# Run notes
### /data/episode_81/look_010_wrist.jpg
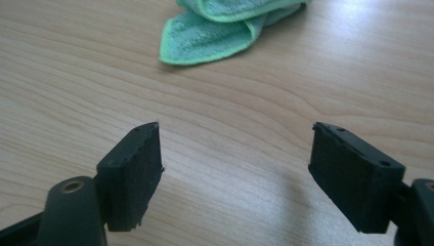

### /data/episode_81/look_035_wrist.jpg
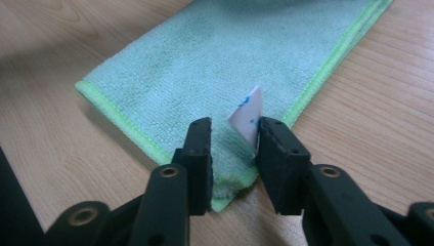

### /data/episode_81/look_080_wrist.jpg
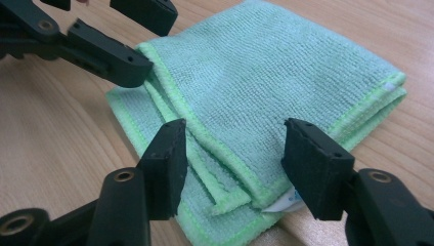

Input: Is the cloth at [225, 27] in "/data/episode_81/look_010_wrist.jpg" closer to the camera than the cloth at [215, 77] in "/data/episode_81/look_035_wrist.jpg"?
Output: no
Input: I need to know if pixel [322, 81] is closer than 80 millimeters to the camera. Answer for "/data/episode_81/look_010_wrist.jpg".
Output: no
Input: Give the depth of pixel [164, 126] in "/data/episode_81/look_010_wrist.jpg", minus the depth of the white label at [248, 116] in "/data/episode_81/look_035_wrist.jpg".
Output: 51 millimeters
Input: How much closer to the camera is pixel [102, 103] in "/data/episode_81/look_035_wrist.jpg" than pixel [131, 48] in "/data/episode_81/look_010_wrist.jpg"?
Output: 53 millimeters
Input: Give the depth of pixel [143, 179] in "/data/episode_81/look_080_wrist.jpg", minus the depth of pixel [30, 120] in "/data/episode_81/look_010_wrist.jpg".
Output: -85 millimeters
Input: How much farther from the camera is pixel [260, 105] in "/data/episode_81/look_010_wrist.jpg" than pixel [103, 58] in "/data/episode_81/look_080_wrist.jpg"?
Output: 36 millimeters
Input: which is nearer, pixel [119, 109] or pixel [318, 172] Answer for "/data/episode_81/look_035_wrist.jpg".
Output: pixel [318, 172]
